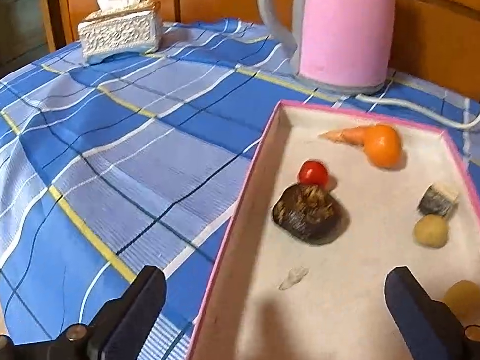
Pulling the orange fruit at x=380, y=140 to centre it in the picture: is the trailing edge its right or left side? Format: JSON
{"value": "right"}
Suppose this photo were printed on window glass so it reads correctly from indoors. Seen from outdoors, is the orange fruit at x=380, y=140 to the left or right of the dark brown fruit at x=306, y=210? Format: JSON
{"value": "left"}
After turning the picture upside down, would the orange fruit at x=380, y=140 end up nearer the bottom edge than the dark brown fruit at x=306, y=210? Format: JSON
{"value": "yes"}
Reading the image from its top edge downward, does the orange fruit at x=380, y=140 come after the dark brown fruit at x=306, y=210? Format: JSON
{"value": "no"}
